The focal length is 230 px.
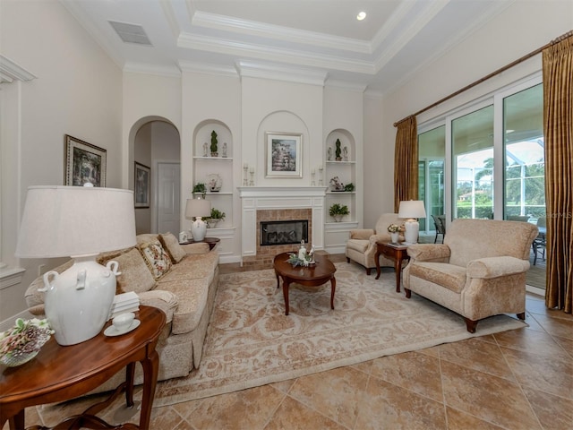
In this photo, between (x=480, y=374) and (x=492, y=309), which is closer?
(x=480, y=374)

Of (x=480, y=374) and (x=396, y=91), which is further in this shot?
(x=396, y=91)

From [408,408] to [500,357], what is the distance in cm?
101

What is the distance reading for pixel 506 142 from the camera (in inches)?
123

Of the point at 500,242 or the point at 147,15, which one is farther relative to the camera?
the point at 147,15

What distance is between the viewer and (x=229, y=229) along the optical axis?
471 cm

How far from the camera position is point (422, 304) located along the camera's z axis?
8.68ft

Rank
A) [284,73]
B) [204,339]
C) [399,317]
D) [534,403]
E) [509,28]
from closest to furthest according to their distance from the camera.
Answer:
[534,403] < [204,339] < [399,317] < [509,28] < [284,73]

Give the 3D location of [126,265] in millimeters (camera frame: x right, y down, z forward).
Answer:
(-1265, 400, 1821)

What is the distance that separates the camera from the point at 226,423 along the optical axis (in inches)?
50.2

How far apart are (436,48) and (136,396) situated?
5828mm

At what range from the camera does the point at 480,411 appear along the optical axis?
52.2 inches

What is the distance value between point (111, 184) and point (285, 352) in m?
4.02

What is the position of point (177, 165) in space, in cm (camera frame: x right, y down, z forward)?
(-285, -130, 602)

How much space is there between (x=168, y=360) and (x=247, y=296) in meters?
1.41

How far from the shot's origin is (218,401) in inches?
55.3

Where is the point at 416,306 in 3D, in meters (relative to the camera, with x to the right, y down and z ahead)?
(1.46, 1.03, 2.58)

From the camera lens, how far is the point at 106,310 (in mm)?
1122

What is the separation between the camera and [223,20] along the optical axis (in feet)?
12.0

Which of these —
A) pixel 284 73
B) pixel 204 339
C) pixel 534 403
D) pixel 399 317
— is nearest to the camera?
pixel 534 403

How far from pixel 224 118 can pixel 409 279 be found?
4236 millimetres

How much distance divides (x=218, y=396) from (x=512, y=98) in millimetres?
4659

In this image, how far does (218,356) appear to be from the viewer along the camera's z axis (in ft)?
5.86
